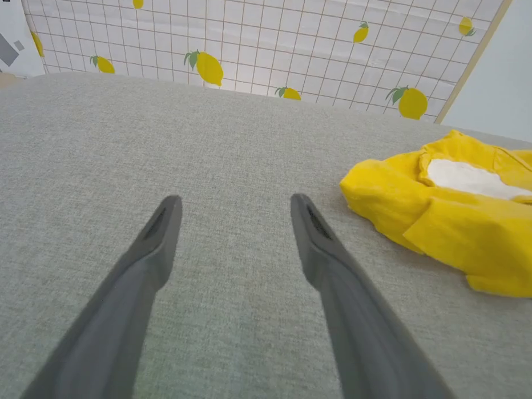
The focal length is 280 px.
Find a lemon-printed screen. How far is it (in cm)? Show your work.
Location: (262, 40)
Edges: (43, 55), (476, 55)
Span in the image = 476 - 43 = 433 px
Physical span ≈ 122.1 cm
Depth = focal length * physical span / span in the image = 280 * 122.1 / 433 = 79.0 cm
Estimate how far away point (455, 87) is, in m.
0.711
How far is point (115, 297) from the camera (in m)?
0.068
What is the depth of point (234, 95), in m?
0.330
